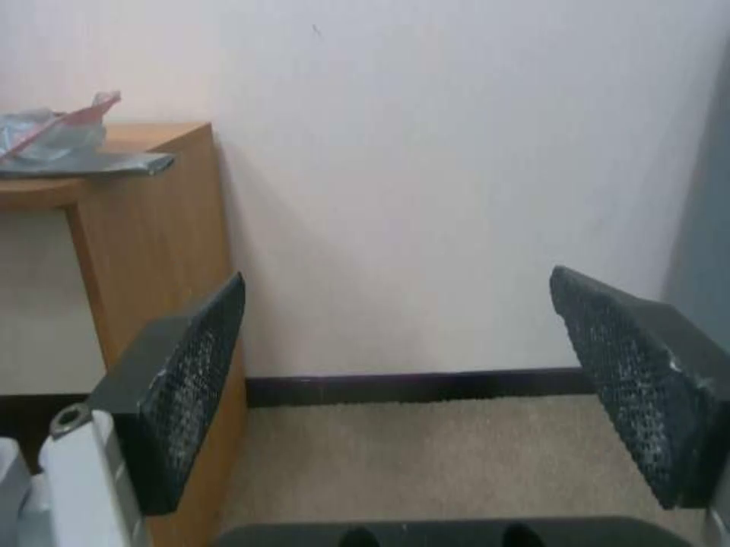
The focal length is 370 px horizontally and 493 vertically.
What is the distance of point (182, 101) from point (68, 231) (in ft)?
1.074

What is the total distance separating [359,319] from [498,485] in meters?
0.344

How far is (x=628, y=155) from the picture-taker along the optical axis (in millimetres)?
653

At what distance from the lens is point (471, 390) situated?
31.70 inches

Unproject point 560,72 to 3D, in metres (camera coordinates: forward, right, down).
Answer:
(0.608, 0.324, -0.249)

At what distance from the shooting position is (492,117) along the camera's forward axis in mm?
623

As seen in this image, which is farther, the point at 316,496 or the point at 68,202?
the point at 316,496

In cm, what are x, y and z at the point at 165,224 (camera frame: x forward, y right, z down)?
(46.5, -25.3, -4.6)

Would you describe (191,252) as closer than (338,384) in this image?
Yes

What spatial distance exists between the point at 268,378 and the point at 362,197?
35.5cm

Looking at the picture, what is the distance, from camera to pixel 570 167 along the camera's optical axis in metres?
0.656

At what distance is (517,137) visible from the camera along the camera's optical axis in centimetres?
63.5

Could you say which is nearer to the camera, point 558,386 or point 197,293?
point 197,293

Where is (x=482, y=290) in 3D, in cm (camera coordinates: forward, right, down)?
(73.3, 23.2, 2.7)

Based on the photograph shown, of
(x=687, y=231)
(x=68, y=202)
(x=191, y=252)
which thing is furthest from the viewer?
(x=687, y=231)

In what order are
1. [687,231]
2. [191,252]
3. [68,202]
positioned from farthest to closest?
[687,231]
[191,252]
[68,202]

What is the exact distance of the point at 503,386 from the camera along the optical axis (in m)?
0.806

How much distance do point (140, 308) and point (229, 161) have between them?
28.0cm

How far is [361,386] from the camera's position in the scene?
789mm

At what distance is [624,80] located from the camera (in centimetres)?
61.8

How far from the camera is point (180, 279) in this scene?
0.505m

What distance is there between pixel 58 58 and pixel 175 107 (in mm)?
175

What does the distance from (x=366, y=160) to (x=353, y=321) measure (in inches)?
9.64
